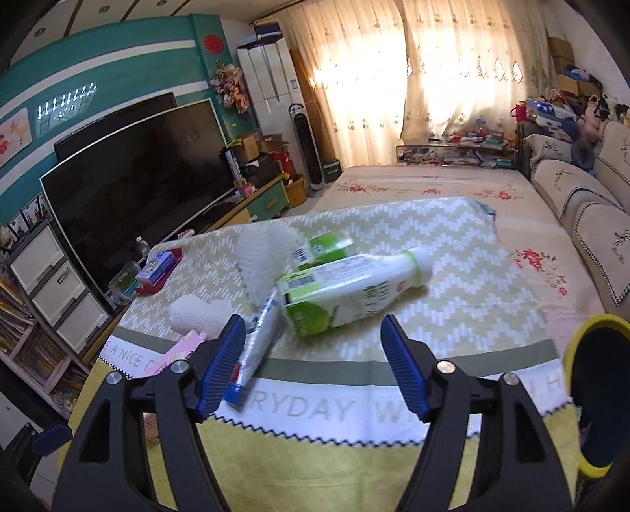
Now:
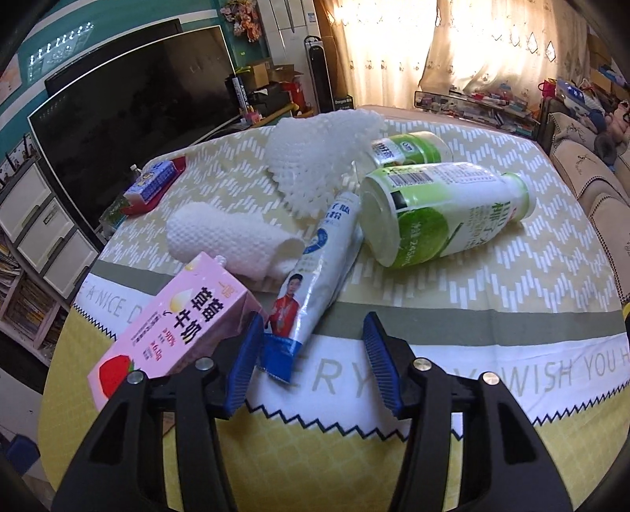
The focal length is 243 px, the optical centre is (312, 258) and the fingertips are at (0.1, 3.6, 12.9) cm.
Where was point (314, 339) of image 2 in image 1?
[253, 380]
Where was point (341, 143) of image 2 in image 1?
[277, 249]
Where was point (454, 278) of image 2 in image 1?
[348, 340]
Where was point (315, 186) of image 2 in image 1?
[262, 282]
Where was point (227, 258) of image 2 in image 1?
[205, 333]
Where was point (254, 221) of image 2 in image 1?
[220, 311]
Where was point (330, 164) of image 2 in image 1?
[271, 264]
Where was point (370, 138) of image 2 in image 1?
[290, 247]
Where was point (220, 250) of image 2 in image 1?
[201, 329]
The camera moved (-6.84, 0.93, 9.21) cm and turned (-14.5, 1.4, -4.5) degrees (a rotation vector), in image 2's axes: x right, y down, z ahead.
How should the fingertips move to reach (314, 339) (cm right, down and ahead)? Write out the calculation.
In image 1: (253, 380)
Lens distortion: too large to triangulate
Estimated depth: about 13.2 cm
Right of the camera: about 0.1 cm
Down from the camera: about 4.6 cm
From the fingertips = (right, down, depth) - fingertips = (0.1, 4.6, 13.2) - (0.1, 3.6, 12.9) = (0.0, 1.0, 0.3) cm
Would closing now pinch that exact spot? yes
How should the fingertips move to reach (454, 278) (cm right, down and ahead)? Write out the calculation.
In image 1: (348, 340)
Lens distortion: too large to triangulate
Estimated depth: about 13.8 cm
Right of the camera: about 9.2 cm
Down from the camera: about 1.3 cm
From the fingertips = (right, down, depth) - fingertips = (9.2, 1.3, 13.8) - (0.1, 3.6, 12.9) = (9.1, -2.3, 0.9) cm
Would closing now pinch that exact spot? no
